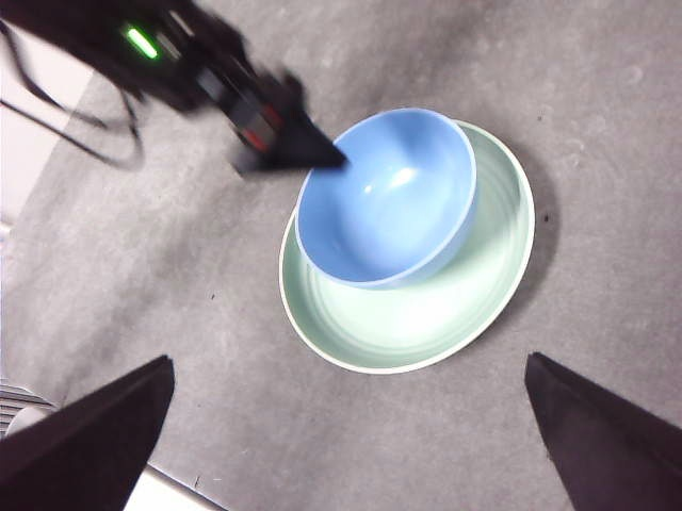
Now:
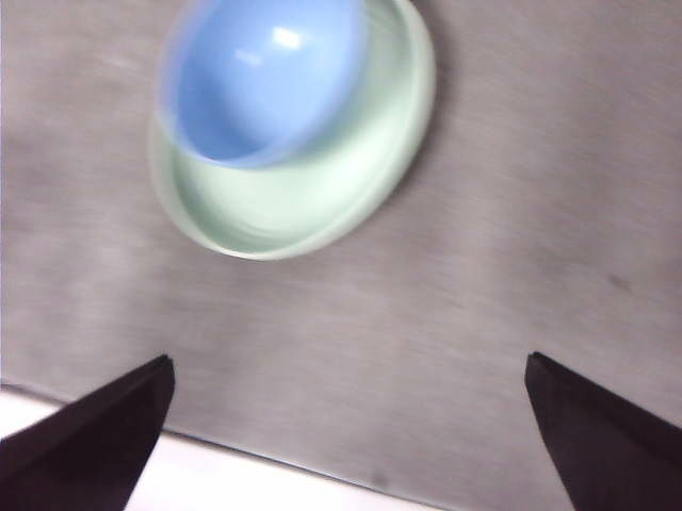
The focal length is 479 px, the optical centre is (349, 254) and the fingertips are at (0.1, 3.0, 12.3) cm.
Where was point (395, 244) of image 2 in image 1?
[489, 380]
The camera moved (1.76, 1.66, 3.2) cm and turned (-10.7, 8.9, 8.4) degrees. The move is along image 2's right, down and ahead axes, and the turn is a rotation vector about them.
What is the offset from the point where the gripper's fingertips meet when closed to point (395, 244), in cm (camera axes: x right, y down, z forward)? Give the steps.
Match in image 1: (489, 380)
Lens distortion: small
With the camera's turn undone = (489, 380) rotated by (10.7, -8.9, -8.4) degrees = (418, 270)
Shift in y = 270 - 244 = 26 px
Pixels from centre = 270 - 254 = 16 px
Depth = (focal length * move down - pixels from centre * move ahead) / shift = (479 * 1.66 - 16 * 3.2) / 26 = (795.14 - 51.2) / 26 = 743.94 / 26 = 28.6 cm
Right of the camera = (x - centre x) * depth / focal length = (395 - 349) * 28.6 / 479 = 2.7 cm
Down from the camera = (y - centre y) * depth / focal length = (244 - 254) * 28.6 / 479 = -0.6 cm
Offset = (right, down, depth) - fingertips = (2.7, -0.6, 28.6) - (0.1, 3.0, 12.3) = (2.6, -3.6, 16.3) cm
Between the fingers? no
